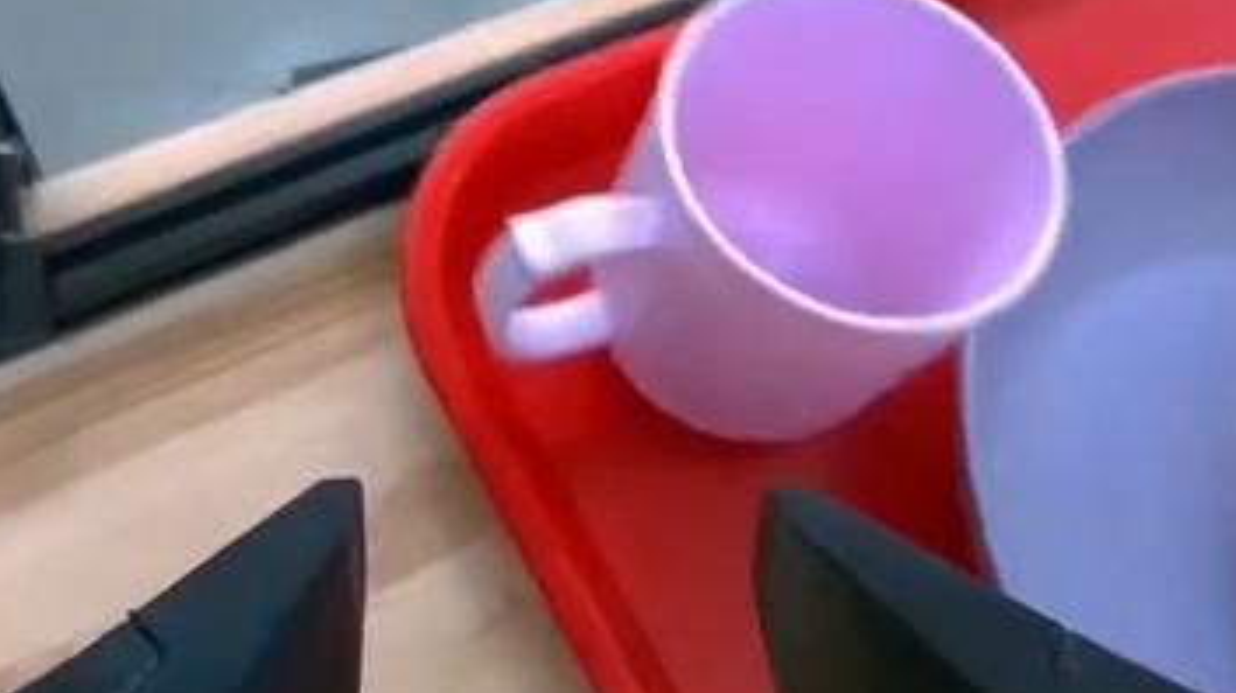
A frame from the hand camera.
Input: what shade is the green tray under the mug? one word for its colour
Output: Red
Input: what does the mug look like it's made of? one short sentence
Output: The mug looks like it's made of plastic.
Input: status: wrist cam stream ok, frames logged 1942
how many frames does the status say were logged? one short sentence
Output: The status says 1942 frames were logged.
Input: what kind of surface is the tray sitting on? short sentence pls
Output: The tray is on a light wooden surface.
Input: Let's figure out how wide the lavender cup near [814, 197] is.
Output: about 7.6 centimetres
